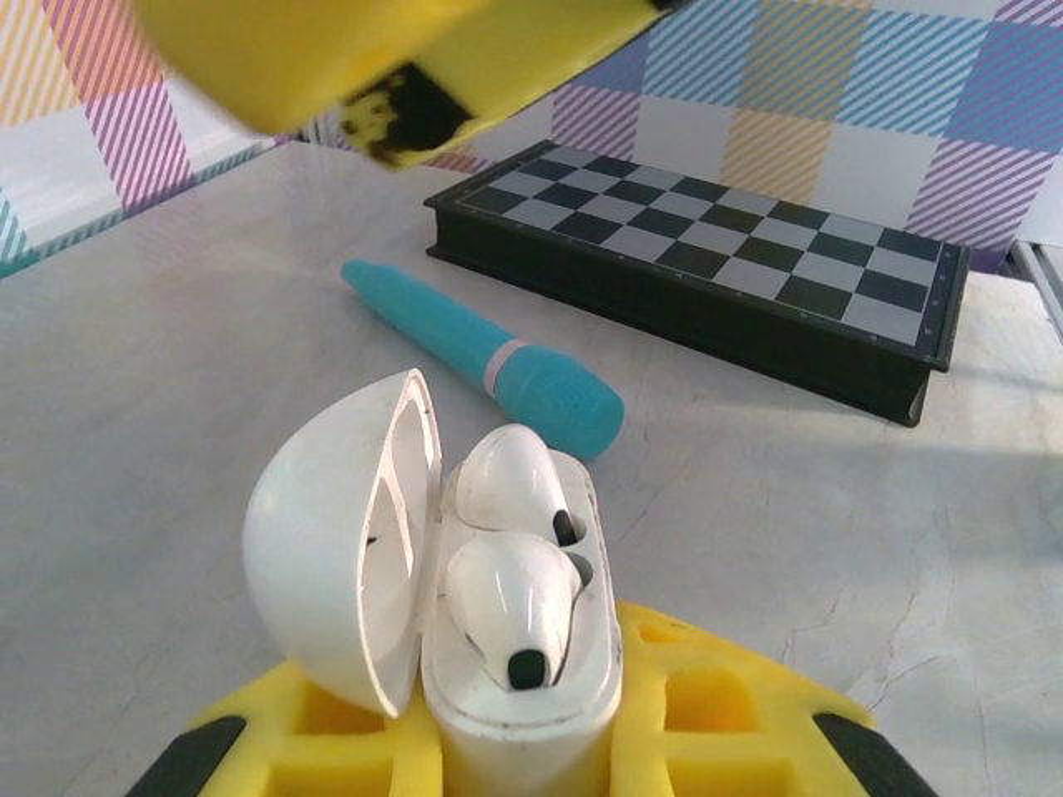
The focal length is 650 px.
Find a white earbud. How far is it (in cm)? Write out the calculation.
Pixel: (515, 585)
Opposite edges: (491, 676), (524, 533)
Apparent size = √((524 − 491)² + (676 − 533)²) = 147 px
Actual size ≈ 1.3 cm
Distance from the camera = focal length × actual size / apparent size = 650 × 1.3 / 147 = 5.7 cm
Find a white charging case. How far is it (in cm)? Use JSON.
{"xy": [356, 530], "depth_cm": 5.7}
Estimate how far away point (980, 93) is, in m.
0.53
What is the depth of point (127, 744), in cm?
22.3
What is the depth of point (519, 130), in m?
0.68
